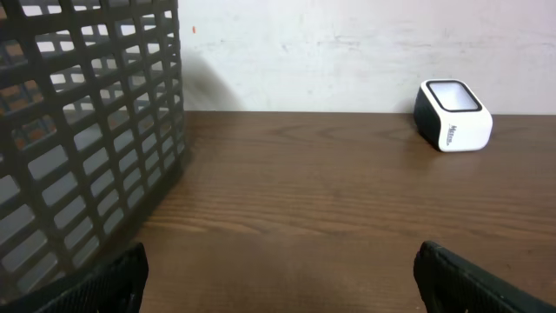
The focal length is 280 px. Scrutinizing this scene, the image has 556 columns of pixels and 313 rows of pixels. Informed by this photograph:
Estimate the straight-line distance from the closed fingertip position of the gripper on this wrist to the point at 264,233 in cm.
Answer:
23.6

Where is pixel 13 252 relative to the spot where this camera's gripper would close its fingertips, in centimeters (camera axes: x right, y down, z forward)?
(-16.5, 2.6, 7.9)

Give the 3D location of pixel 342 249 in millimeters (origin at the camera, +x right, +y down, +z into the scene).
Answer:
(68, 99, 305)

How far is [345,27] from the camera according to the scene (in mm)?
513

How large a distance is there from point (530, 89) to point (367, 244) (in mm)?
547

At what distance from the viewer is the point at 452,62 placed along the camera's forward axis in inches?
21.38

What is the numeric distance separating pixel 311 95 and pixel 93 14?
1.429ft

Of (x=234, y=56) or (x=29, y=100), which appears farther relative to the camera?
(x=234, y=56)

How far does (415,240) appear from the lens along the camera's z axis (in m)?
0.313

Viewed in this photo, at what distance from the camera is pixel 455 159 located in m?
0.453

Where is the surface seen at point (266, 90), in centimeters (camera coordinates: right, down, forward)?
(-2.8, -13.7, 58.5)

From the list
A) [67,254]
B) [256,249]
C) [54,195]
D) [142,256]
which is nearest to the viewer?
[142,256]

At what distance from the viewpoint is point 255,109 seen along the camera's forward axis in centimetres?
61.2

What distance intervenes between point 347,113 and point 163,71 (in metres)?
0.402

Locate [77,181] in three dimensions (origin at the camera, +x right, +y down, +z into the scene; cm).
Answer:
(-15.4, 1.8, 21.3)

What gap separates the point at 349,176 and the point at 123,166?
29.4cm

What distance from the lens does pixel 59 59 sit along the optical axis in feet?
0.593

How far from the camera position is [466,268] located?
2.81 inches

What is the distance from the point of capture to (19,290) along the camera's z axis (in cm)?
18.3

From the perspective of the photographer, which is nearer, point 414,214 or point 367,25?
point 414,214

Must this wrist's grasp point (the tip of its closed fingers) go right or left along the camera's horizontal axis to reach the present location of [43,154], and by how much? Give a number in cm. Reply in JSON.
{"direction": "left", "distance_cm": 15.2}

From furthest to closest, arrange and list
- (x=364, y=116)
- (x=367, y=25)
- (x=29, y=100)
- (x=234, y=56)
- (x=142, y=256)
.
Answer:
(x=364, y=116) > (x=234, y=56) > (x=367, y=25) > (x=29, y=100) > (x=142, y=256)

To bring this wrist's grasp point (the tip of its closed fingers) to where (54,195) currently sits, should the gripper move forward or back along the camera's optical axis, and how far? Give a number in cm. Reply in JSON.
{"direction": "forward", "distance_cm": 9.9}

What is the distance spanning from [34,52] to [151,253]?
0.702ft

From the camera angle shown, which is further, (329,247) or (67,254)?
(329,247)

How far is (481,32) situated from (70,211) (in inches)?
26.26

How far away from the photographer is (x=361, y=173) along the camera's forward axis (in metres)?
0.422
